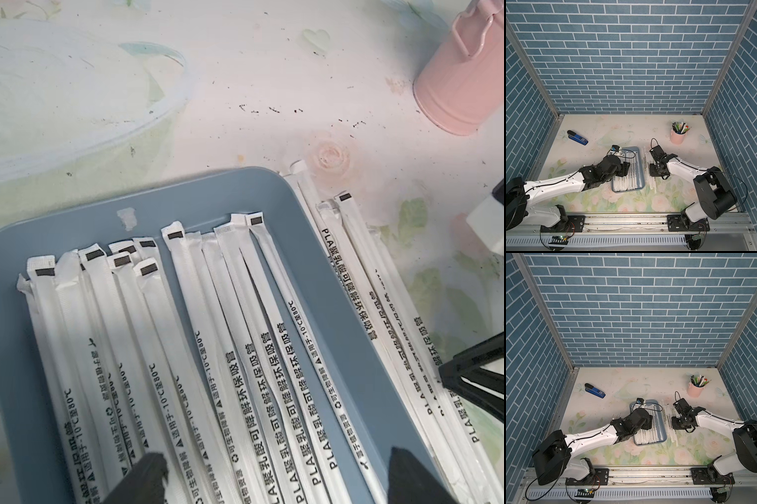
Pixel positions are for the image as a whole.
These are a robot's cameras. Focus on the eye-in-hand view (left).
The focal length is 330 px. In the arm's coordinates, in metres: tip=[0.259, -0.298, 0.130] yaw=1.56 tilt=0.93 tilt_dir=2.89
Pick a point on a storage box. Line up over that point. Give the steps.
Storage box: at (1, 329)
Spot straight below the gripper: (217, 442)
Offset right in the picture ≈ -0.113 m
Offset up in the picture ≈ 0.049 m
Picture right, in the arm's axes = (cos(yaw), sin(yaw)) = (cos(1.56), sin(1.56)) = (0.011, 1.000)
Picture up, in the arm's axes = (-sin(yaw), cos(yaw)) = (-1.000, 0.011)
Move = offset right * picture right + offset up * picture up = -0.113 * (0.011, 1.000) + 0.049 * (-1.000, 0.011) = (-0.050, -0.112) m
Goal = tip + move = (0.259, -0.298) + (-0.050, -0.112) = (0.209, -0.410) m
Length of the move = sqrt((-0.050)^2 + (-0.112)^2) = 0.123 m
Lined up before moving (within 0.02 m)? 0.123 >= 0.02, so no
